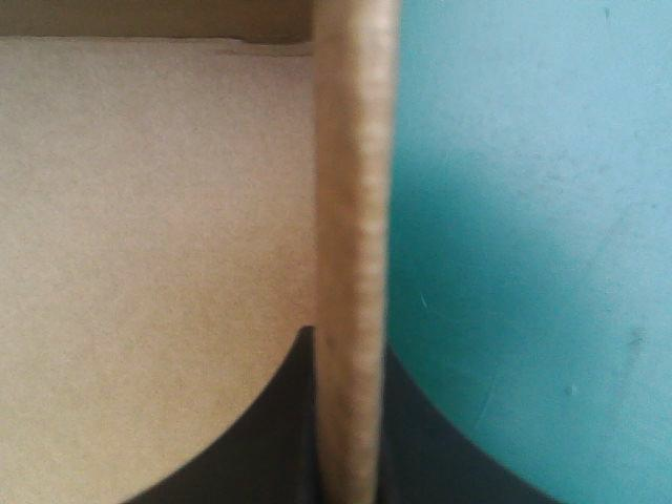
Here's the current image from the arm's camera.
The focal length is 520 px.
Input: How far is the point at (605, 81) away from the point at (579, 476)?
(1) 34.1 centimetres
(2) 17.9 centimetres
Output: (2) 17.9 centimetres
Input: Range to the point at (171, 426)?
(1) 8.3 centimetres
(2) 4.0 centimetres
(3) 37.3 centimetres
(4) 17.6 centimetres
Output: (4) 17.6 centimetres
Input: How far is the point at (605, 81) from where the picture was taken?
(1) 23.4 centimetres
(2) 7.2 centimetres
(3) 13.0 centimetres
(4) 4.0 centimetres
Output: (1) 23.4 centimetres
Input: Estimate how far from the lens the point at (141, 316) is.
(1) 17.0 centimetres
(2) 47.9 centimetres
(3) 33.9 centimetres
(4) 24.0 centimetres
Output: (1) 17.0 centimetres
